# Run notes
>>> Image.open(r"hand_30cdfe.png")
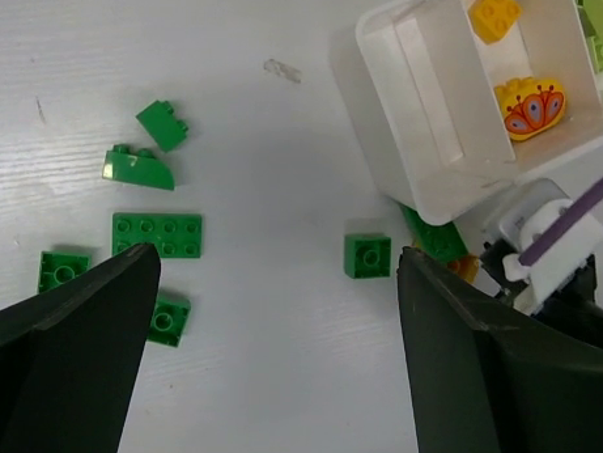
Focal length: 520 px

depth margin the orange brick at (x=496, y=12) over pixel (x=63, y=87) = 5.5 cm.
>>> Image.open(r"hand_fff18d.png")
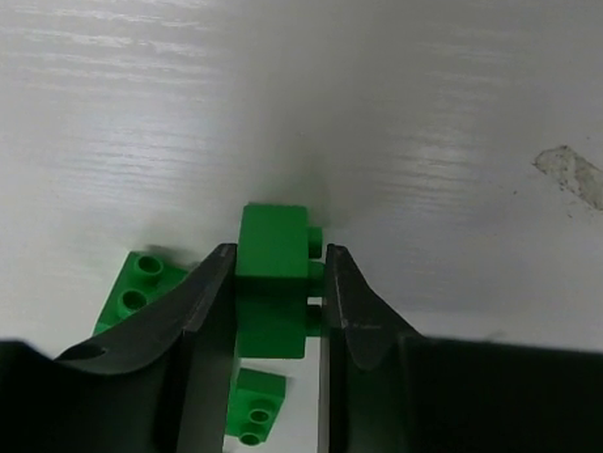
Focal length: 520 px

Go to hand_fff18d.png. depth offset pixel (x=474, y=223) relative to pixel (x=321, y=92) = 2.4 cm.
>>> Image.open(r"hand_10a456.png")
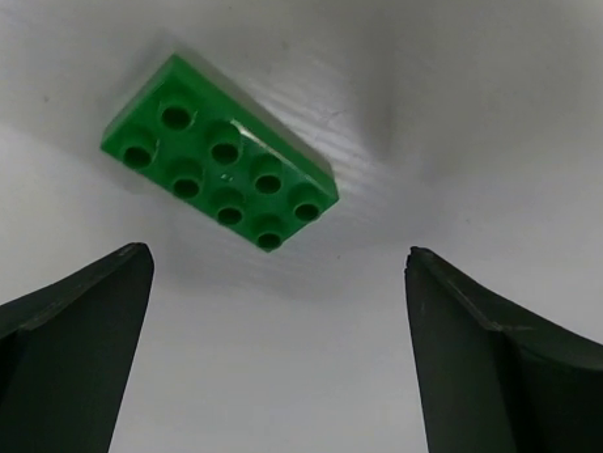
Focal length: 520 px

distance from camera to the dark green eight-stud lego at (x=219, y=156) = 13.8 cm.
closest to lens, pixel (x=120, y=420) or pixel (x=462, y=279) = Pixel (x=462, y=279).
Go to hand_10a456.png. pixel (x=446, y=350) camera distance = 10.5 cm.
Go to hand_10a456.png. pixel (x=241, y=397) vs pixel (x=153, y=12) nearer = Pixel (x=153, y=12).
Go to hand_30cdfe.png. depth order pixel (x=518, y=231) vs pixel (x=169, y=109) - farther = Pixel (x=169, y=109).
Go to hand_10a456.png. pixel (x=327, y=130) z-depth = 14.9 cm.
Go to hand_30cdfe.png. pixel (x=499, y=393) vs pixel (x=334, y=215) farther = Pixel (x=334, y=215).
